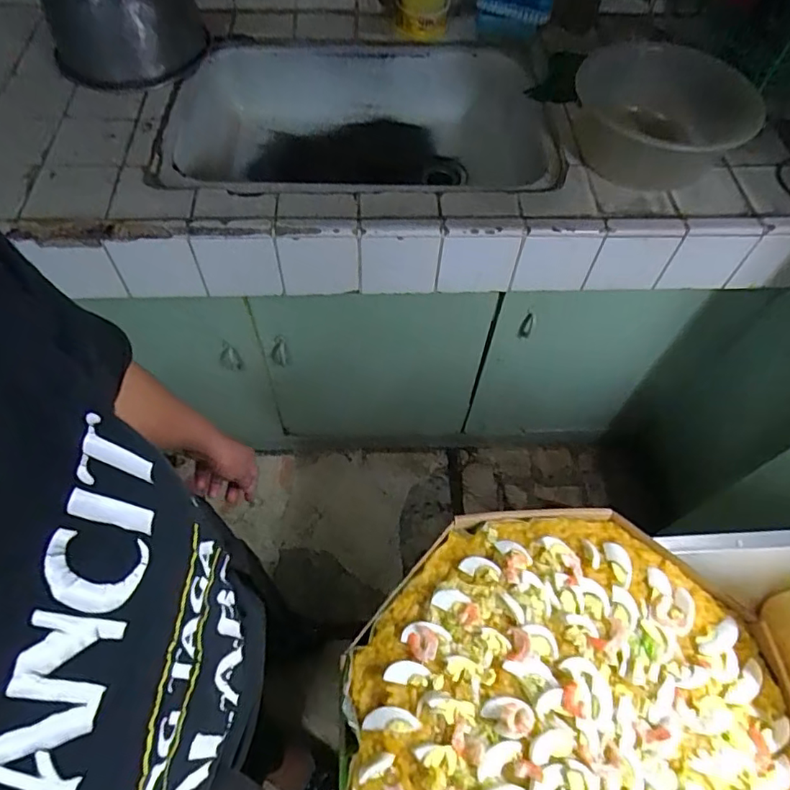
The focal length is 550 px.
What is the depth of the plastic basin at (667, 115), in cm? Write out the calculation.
Endpoints: (570, 115), (766, 115)
True size ~ 28.3 cm
Size in pixels = 766 - 570 = 196 px
Depth = focal length * true size / size in pixels = 550 * 28.3 / 196 = 79.4 cm
